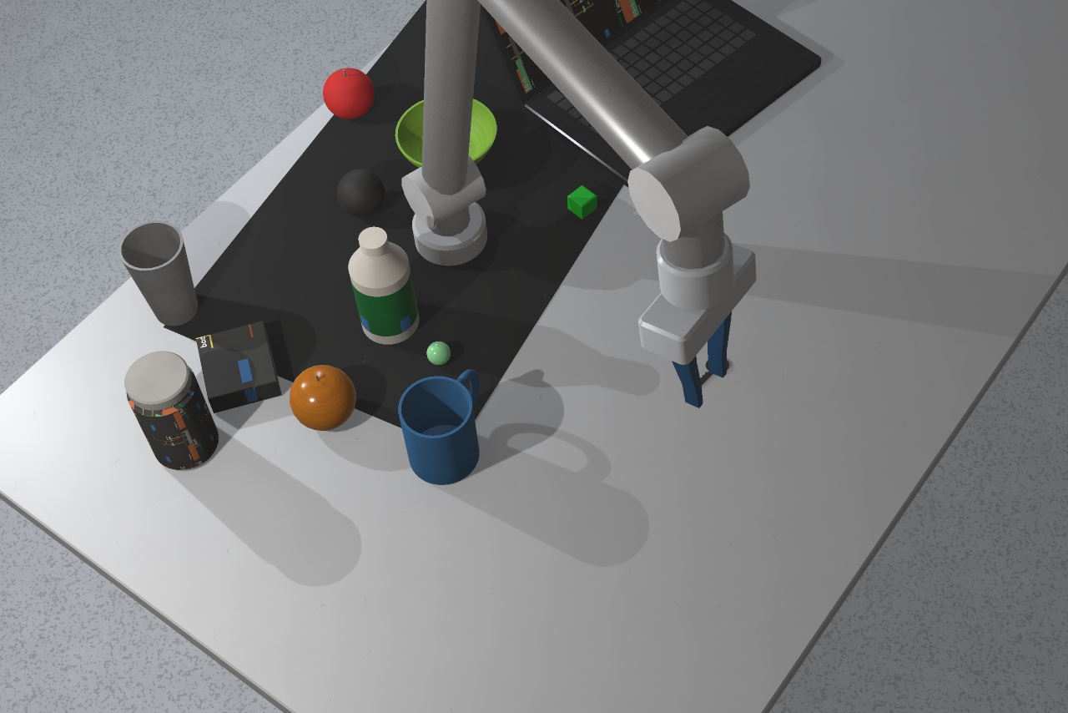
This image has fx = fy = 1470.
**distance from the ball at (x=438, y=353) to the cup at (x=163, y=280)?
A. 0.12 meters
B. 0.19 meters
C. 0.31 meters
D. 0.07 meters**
C

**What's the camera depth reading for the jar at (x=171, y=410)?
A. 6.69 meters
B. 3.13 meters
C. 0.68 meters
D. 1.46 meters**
D

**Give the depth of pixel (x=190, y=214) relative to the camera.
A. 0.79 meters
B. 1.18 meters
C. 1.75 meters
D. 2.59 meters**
D

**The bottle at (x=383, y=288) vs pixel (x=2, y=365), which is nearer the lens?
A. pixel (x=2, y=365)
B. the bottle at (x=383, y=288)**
B

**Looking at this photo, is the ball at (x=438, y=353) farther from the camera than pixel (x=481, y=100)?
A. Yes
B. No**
B

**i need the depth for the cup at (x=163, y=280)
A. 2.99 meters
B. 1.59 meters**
B

